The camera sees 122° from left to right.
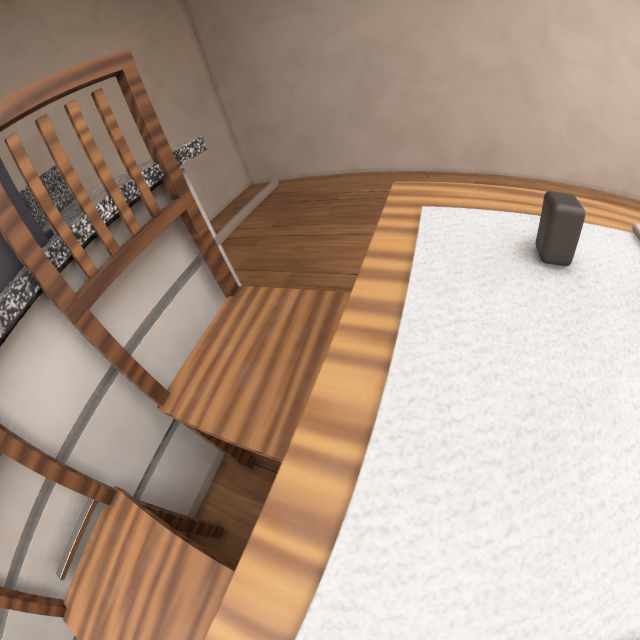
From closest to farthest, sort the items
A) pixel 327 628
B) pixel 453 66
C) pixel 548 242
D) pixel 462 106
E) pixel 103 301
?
pixel 327 628
pixel 548 242
pixel 103 301
pixel 453 66
pixel 462 106

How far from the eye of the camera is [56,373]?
0.447 metres

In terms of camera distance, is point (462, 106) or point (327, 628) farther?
point (462, 106)

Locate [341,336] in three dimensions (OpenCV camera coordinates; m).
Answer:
(0.023, 0.018, 0.328)

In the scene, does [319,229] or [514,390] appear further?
[319,229]

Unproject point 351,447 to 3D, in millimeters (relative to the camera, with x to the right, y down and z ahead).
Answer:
(27, 109, 241)

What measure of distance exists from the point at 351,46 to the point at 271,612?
2.841 meters

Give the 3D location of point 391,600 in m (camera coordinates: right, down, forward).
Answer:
(0.050, 0.196, 0.142)

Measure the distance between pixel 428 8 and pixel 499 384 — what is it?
2.603m

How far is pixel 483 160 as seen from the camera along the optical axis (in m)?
2.044

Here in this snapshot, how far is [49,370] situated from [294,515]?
57.5cm

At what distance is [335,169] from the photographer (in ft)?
8.643

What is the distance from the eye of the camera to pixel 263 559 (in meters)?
0.186

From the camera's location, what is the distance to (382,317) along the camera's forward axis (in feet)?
1.090

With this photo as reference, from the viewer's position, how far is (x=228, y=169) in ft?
8.879

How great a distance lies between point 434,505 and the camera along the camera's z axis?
0.184 m

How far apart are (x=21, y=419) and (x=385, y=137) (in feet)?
9.248

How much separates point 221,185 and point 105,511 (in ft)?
9.370

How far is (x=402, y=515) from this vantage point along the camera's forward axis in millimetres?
186

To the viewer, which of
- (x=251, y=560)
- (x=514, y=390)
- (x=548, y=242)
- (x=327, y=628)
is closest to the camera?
(x=327, y=628)

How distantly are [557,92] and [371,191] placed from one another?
1.827 meters

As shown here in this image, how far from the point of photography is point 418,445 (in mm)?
221

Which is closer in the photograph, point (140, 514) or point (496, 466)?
point (496, 466)
